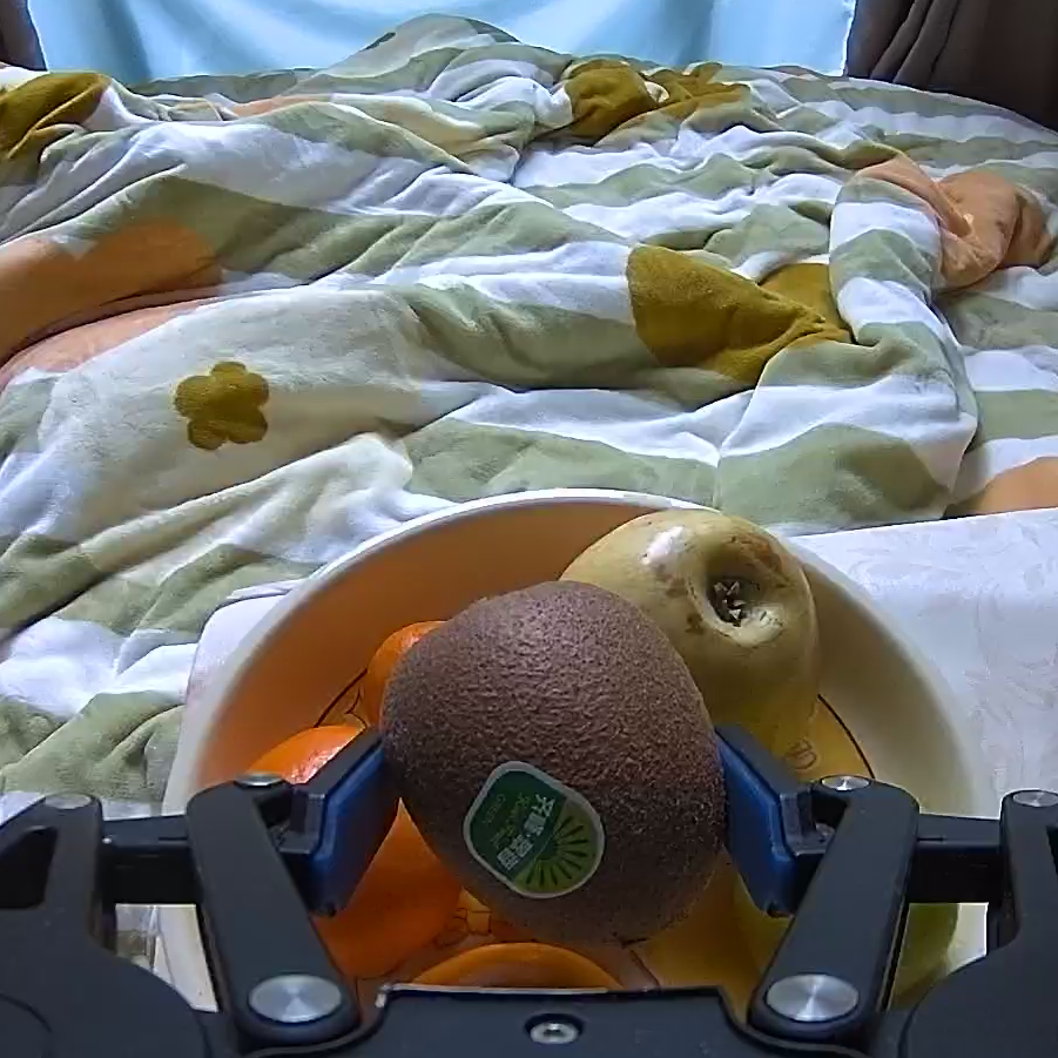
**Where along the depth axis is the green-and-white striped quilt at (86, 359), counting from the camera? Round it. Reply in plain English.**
The range from the camera to the green-and-white striped quilt at (86, 359) is 57 cm.

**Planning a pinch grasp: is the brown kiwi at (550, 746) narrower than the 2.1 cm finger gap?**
nope

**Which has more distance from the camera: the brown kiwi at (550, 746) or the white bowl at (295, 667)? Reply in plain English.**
Between the white bowl at (295, 667) and the brown kiwi at (550, 746), the object deeper in the scene is the white bowl.

